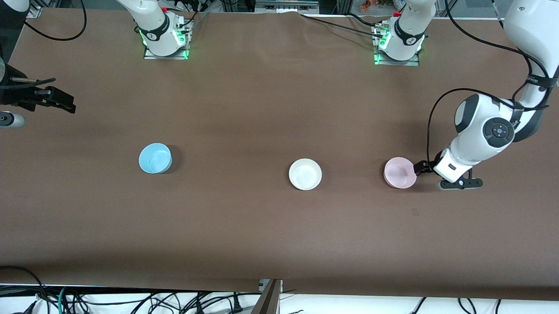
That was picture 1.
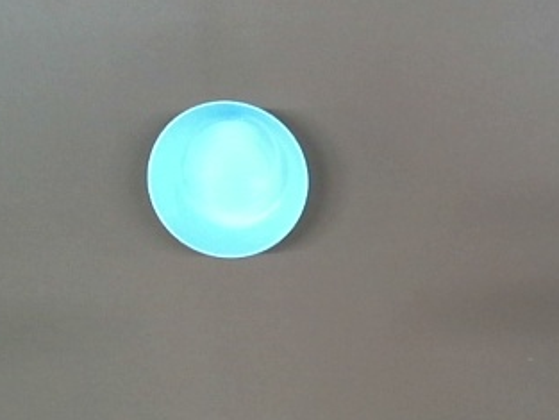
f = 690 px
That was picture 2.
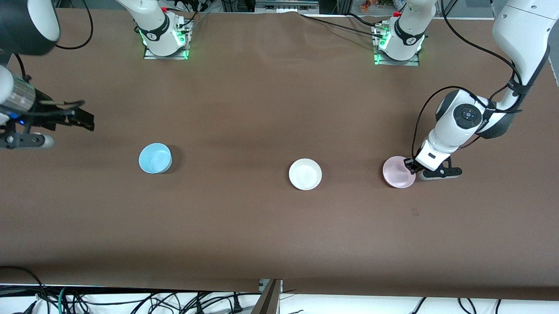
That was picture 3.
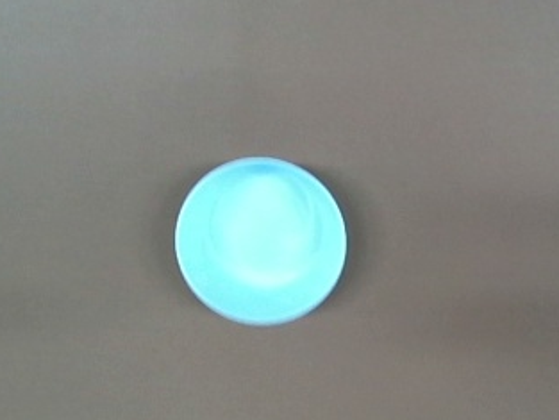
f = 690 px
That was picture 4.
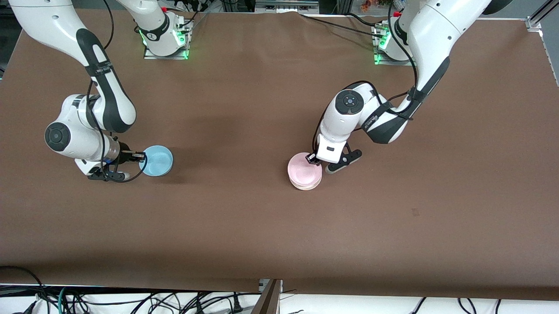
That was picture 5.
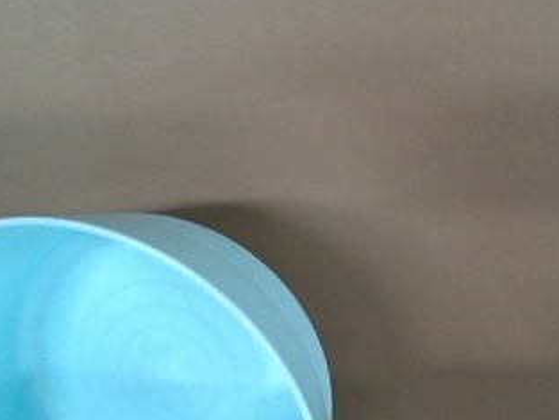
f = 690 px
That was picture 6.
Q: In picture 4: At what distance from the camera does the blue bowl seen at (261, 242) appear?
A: approximately 21.0 in
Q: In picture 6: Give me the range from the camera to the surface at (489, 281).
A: approximately 7.4 in
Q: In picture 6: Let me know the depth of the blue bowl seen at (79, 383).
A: approximately 8.2 in
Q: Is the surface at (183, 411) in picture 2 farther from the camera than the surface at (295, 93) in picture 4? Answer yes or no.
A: yes
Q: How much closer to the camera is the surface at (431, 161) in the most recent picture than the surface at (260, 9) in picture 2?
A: 14.3 in
